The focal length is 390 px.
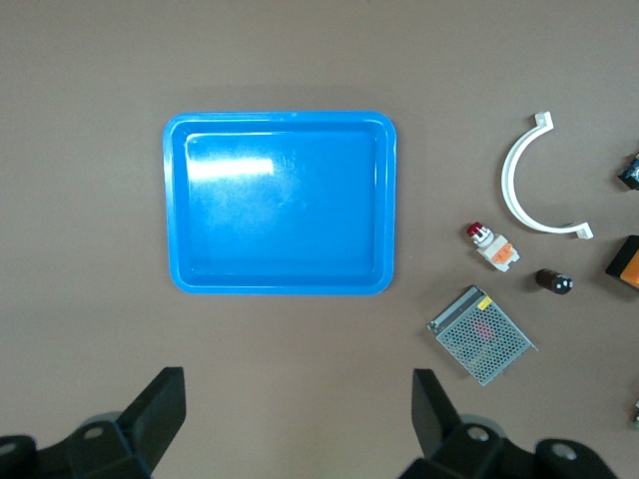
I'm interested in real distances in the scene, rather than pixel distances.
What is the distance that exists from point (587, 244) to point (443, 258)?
222 mm

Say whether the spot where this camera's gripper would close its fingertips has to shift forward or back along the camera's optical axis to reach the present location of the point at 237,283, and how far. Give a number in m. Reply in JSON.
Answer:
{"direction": "forward", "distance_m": 0.423}

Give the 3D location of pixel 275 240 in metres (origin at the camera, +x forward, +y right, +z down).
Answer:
(0.597, -0.073, -0.004)

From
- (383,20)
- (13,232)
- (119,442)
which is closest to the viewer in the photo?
(119,442)

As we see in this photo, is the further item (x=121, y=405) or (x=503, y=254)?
(x=121, y=405)

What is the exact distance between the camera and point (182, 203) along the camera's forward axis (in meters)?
0.580

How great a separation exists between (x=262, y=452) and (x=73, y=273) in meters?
0.423

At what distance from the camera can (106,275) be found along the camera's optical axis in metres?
0.608

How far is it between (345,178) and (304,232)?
103mm

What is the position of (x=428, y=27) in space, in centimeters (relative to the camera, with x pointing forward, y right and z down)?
(55.2, 15.2, -31.1)

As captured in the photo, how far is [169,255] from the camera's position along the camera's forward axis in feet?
1.893

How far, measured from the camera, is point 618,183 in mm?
578

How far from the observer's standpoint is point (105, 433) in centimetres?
10.4

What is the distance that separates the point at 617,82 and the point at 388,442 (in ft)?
2.144

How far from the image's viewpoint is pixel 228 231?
0.595 m

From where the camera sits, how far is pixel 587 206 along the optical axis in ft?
1.915

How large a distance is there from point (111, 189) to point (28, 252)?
0.171m

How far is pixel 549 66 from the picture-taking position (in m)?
0.556

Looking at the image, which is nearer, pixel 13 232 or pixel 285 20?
pixel 285 20

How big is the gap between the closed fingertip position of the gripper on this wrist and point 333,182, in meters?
0.447

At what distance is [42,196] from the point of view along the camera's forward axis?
0.592m

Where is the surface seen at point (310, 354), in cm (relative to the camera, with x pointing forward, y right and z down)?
(62.0, -2.0, 17.8)

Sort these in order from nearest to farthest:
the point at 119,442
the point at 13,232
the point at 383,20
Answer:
the point at 119,442 < the point at 383,20 < the point at 13,232

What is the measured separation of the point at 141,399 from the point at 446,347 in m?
0.529

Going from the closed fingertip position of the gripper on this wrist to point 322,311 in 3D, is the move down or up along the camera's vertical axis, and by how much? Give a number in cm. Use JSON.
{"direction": "down", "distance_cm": 4.5}

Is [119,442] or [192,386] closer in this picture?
[119,442]

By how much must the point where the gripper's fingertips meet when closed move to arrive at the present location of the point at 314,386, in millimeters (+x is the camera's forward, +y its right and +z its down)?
(463, -4, 170)
